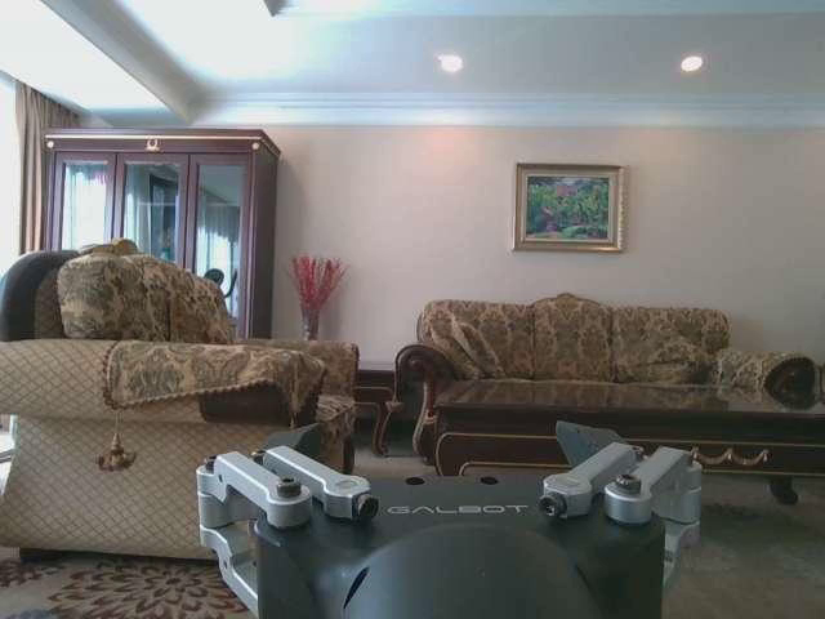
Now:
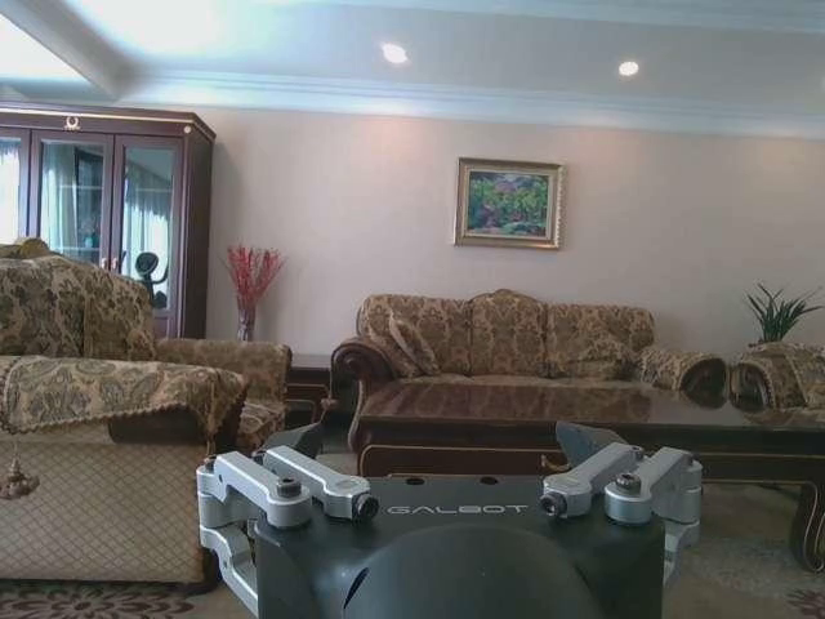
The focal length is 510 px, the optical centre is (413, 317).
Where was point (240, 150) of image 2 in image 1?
[303, 165]
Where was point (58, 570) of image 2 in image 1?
[151, 546]
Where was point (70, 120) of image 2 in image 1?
[150, 142]
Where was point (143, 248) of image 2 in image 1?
[210, 263]
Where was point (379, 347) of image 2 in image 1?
[443, 349]
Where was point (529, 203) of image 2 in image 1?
[589, 206]
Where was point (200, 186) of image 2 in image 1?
[266, 199]
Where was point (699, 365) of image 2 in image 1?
[784, 365]
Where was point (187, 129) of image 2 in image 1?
[255, 145]
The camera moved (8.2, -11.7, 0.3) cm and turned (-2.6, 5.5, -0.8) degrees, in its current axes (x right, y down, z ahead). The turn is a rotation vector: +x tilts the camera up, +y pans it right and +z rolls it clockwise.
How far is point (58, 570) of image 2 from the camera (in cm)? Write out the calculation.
In image 1: (151, 546)
Lens distortion: small
Corrected for the turn = (151, 546) rotated by (2.6, -5.5, 0.8) degrees = (88, 527)
Shift in y = 527 - 570 = -43 px
Pixels from centre = 527 - 317 = 210 px
Depth = (focal length * move down - pixels from centre * move ahead) / shift = (510 * (-11.7) - 210 * 0.3) / (-43) = (-5967 - 63) / (-43) = -6030 / (-43) = 140.2 cm
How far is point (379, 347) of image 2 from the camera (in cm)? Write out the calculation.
In image 1: (443, 349)
Lens distortion: small
Corrected for the turn = (443, 349) rotated by (2.6, -5.5, 0.8) degrees = (394, 326)
Shift in y = 326 - 347 = -21 px
Pixels from centre = 326 - 317 = 9 px
Depth = (focal length * move down - pixels from centre * move ahead) / shift = (510 * (-11.7) - 9 * 0.3) / (-21) = (-5967 - 2.7) / (-21) = -5969.7 / (-21) = 284.3 cm
